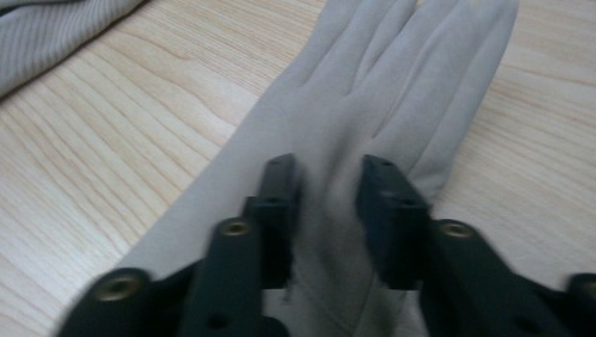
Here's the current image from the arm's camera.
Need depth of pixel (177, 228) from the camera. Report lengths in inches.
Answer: I'd estimate 3.8 inches.
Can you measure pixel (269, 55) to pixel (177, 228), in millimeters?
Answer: approx 101 millimeters
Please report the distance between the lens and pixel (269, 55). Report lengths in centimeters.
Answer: Maybe 15.7 centimeters.
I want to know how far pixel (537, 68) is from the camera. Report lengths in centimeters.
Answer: Looks like 14.4 centimeters.
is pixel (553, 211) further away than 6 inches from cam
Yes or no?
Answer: No
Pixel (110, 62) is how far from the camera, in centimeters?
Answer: It's about 16.2 centimeters away.
